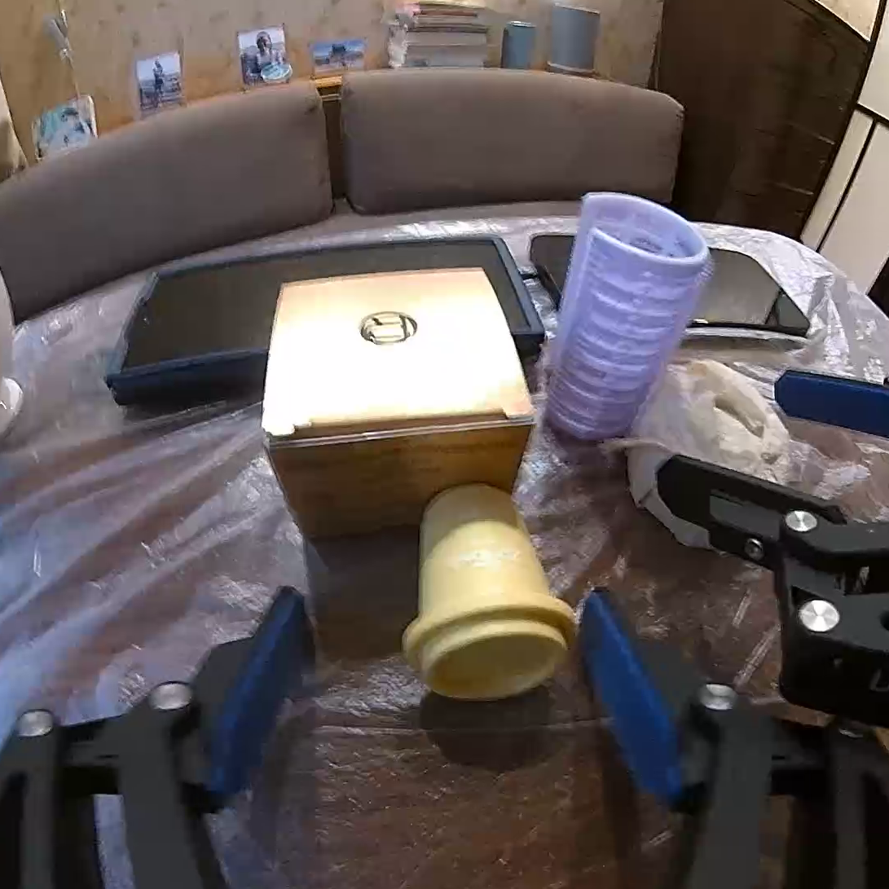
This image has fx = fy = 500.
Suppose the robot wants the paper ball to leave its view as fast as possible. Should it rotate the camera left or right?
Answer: left
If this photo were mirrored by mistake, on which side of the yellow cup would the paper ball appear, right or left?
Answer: left
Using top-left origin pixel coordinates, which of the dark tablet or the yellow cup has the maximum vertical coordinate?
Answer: the yellow cup
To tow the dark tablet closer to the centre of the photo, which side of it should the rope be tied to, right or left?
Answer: right
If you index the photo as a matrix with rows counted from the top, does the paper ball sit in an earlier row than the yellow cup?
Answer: yes
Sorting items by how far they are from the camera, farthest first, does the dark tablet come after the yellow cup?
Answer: no
